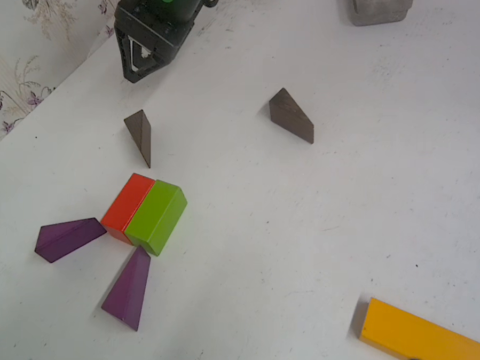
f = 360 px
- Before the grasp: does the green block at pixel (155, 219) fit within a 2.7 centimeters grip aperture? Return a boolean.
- false
